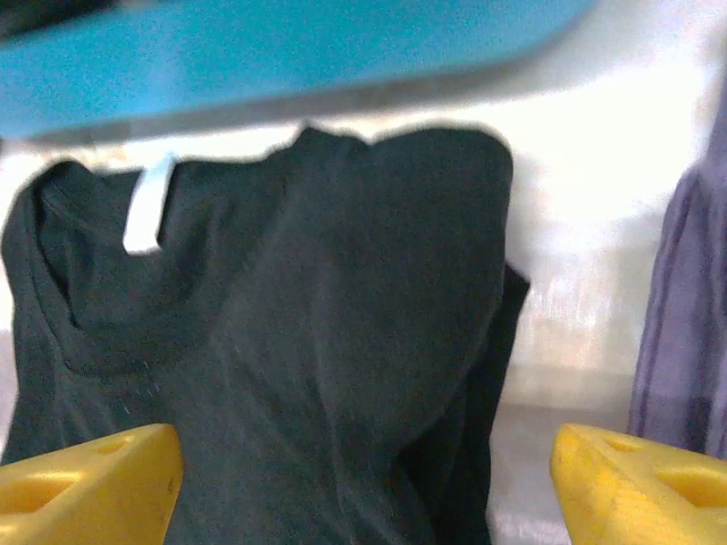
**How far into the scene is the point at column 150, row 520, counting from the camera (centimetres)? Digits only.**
8.2

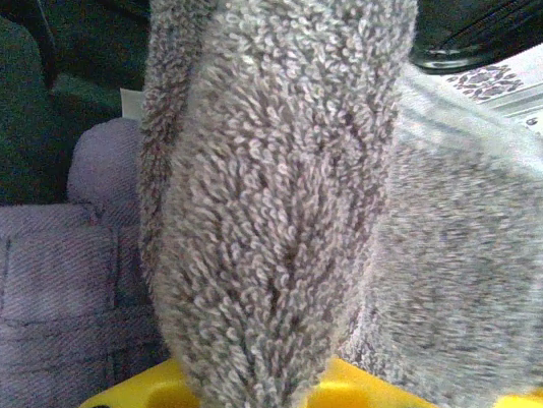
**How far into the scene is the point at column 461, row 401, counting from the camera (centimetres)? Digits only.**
14.8

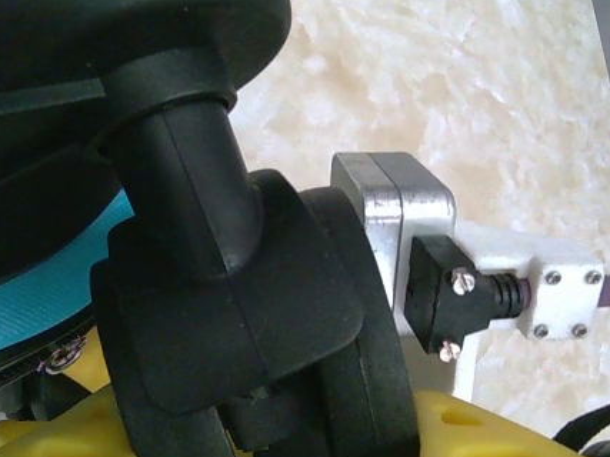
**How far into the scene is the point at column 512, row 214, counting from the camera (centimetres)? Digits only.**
42.8

